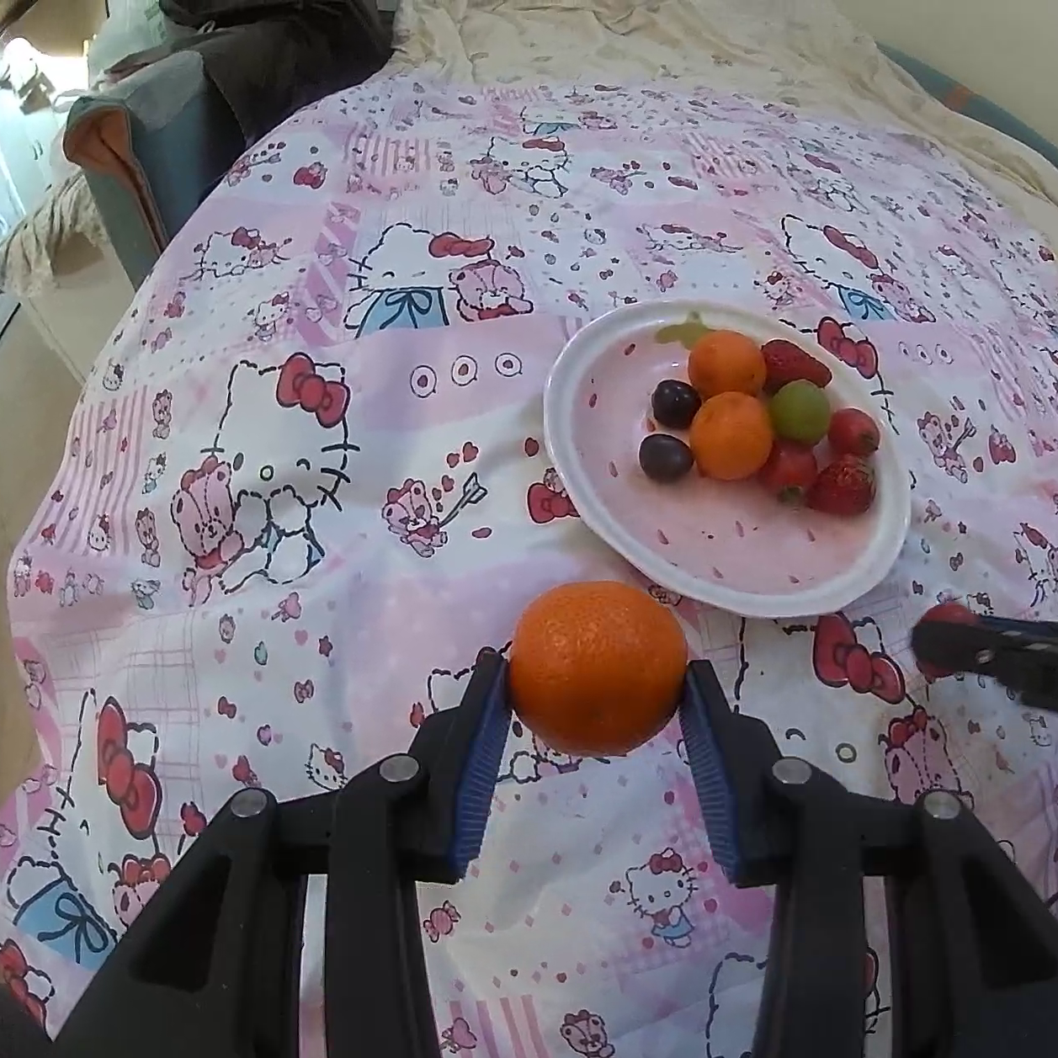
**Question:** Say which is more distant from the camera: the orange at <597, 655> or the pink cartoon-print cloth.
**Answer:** The pink cartoon-print cloth

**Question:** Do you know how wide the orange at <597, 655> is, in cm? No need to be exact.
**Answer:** 4 cm

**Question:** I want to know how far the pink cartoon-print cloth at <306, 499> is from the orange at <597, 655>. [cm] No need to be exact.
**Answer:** 18 cm

